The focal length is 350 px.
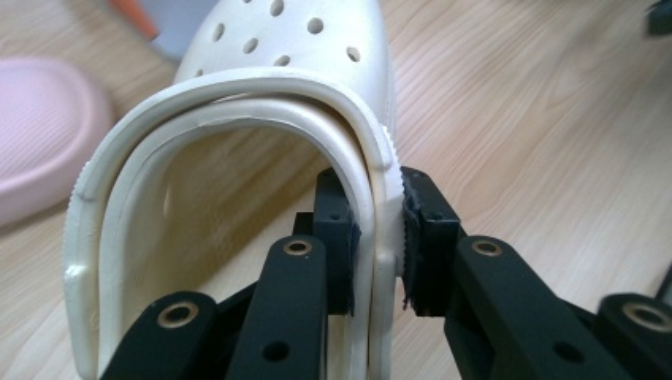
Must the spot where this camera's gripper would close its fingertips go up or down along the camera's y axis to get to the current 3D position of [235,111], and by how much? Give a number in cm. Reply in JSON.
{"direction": "up", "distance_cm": 2.7}

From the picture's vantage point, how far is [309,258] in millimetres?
71

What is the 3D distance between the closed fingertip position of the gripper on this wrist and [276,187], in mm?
107

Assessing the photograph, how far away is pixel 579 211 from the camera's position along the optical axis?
236 millimetres

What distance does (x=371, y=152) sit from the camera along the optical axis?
88 millimetres

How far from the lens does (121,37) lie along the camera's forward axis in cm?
23.1

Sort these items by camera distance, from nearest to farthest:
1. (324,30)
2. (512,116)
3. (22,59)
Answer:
(324,30) < (22,59) < (512,116)

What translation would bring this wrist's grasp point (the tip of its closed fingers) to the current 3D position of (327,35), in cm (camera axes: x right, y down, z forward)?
(-1.3, -6.0, 0.2)

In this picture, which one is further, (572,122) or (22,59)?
(572,122)

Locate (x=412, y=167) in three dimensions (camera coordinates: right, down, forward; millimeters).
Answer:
(51, -15, 228)

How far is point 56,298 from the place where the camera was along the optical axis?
176 millimetres

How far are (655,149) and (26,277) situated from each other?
1.385ft

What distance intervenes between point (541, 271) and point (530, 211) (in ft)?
0.130

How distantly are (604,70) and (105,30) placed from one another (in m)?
0.382

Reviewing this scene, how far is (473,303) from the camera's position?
66mm

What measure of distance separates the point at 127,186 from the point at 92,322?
0.136 feet

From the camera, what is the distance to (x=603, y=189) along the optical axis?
0.244m

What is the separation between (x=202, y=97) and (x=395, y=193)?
2.15 inches

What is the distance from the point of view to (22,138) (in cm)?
17.0

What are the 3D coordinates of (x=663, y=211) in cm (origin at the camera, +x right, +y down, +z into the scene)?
(23.5, 1.5, 24.5)

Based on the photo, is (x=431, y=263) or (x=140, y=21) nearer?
(x=431, y=263)

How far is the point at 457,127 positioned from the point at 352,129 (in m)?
0.176

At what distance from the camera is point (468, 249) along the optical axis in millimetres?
74

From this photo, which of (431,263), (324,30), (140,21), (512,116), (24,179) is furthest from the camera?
(512,116)

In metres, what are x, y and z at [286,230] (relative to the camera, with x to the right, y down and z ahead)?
(-0.030, 0.024, 0.203)

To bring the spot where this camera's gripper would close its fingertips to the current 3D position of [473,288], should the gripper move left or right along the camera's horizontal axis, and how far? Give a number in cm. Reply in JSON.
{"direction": "right", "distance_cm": 1.7}

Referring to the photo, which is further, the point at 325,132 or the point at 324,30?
the point at 324,30
